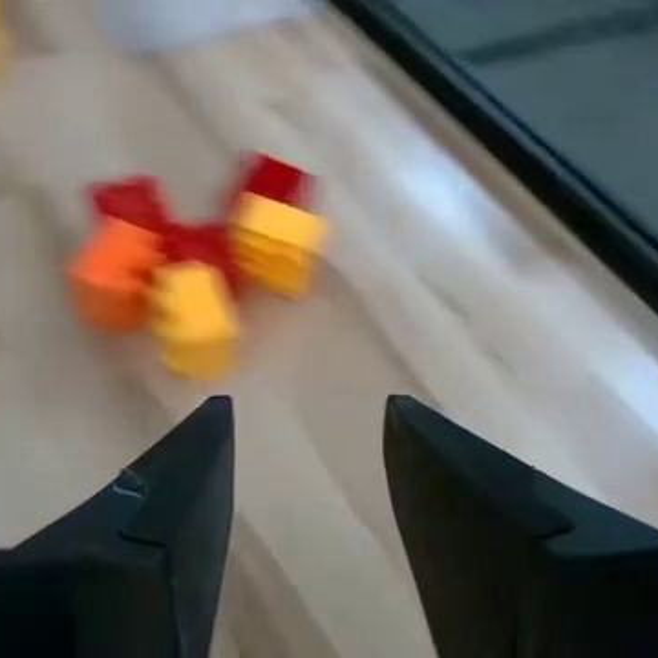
The width across the orange block at 108,271 works out to 1.2in.
Seen from the camera, the orange block at 108,271 lies at a depth of 8.7in.
